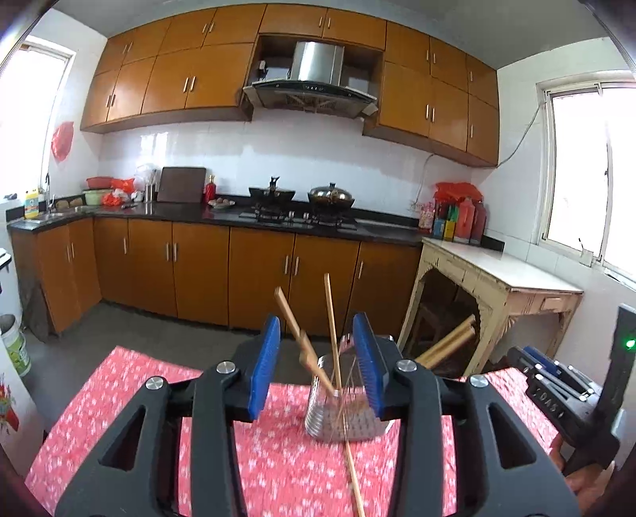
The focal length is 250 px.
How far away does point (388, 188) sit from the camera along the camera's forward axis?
182.4 centimetres

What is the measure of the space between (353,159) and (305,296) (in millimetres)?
1080

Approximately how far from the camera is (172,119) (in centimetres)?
140.9

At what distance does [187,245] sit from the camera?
1278mm

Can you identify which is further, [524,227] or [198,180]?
[198,180]

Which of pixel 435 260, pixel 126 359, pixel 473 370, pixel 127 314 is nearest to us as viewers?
pixel 126 359

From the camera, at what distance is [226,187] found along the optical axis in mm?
1720

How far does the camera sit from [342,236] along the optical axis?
4.404 feet

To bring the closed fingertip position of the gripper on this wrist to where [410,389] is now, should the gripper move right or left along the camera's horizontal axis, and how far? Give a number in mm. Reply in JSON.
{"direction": "right", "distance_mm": 31}

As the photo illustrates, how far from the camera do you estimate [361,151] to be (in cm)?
173.2

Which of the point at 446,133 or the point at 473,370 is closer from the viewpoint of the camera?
the point at 473,370

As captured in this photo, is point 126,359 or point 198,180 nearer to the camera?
point 126,359

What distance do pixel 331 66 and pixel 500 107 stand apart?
1427 millimetres

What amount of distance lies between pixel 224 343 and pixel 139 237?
33.45 inches

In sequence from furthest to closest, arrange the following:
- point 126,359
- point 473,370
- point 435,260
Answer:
1. point 435,260
2. point 473,370
3. point 126,359

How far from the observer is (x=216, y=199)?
164.1 cm

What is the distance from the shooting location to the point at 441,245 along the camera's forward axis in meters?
1.185

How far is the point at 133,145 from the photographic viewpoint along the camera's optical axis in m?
1.530

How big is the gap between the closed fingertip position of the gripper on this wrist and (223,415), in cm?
7.9

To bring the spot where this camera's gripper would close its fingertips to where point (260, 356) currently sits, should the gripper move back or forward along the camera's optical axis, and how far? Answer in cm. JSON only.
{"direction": "back", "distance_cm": 4.2}

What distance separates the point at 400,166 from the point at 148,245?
74.76 inches

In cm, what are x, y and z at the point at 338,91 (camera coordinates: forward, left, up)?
(120.7, -12.7, 99.0)

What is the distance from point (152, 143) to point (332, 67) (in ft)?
5.047

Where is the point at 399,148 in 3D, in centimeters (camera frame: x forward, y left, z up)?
(174.2, -65.2, 87.2)

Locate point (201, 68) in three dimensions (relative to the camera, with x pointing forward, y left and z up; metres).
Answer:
(1.128, 0.772, 1.260)

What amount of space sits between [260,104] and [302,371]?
5.826 ft

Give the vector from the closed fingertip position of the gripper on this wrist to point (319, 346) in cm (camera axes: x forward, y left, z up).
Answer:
(135.2, -1.5, -52.0)
